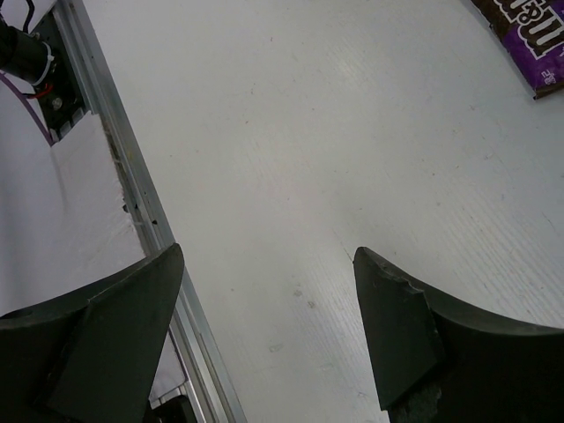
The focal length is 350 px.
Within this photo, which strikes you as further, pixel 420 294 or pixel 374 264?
pixel 374 264

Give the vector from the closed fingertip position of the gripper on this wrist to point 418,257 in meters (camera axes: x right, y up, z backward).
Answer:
(0.111, -0.015, -0.116)

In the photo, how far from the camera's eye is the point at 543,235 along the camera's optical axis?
23.2 cm

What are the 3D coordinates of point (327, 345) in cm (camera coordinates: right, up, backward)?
(3.7, -10.7, -28.6)

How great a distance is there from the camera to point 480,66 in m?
0.264

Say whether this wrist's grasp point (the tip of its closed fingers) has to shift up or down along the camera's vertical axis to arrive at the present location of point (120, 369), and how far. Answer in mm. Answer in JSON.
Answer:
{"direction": "down", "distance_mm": 25}

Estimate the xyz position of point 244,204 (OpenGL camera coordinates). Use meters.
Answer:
(-0.037, 0.012, -0.341)

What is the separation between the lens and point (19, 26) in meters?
0.588

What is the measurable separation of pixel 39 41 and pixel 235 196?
16.06 inches

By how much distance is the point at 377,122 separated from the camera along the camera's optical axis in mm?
294

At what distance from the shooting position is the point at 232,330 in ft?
1.077

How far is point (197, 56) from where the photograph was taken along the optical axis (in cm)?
39.8

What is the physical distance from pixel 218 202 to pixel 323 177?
0.114m

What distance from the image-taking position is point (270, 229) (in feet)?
1.067

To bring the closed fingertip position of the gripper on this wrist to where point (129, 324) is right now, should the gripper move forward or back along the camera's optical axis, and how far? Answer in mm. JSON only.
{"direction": "back", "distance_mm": 52}

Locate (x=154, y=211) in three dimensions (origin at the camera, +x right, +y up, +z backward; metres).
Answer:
(-0.147, 0.006, -0.396)

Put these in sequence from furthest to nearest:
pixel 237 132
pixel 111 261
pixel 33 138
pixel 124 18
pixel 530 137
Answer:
pixel 33 138 > pixel 124 18 > pixel 111 261 > pixel 237 132 > pixel 530 137

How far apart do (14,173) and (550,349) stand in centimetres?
69.4

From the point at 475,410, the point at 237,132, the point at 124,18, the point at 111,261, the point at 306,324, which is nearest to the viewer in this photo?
the point at 475,410

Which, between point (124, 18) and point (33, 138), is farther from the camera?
point (33, 138)

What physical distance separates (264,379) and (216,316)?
75 millimetres

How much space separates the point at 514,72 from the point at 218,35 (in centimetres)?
29.5

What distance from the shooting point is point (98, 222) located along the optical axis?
0.431 m

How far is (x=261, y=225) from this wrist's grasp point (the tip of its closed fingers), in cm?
18.1

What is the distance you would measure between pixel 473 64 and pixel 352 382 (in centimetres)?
26.8

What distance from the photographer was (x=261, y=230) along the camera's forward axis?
1.080 ft

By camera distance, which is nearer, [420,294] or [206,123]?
[420,294]
